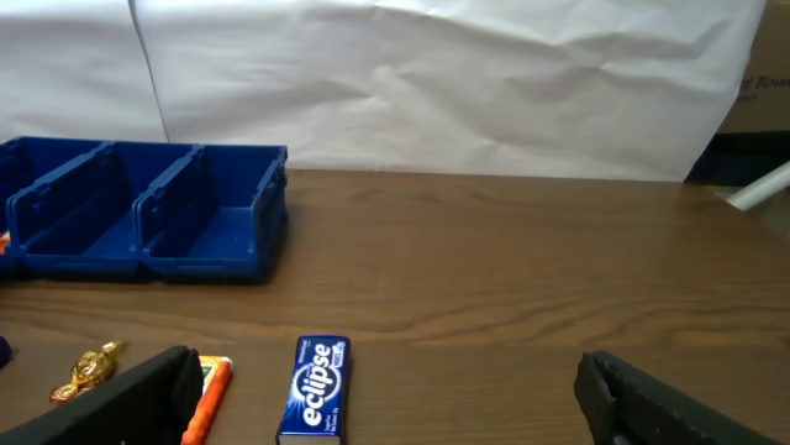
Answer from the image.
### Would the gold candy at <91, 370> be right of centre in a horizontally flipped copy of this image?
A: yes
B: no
A

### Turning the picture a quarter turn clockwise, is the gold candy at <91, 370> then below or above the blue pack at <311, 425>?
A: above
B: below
A

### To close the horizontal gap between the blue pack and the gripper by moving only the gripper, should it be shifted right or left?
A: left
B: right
A

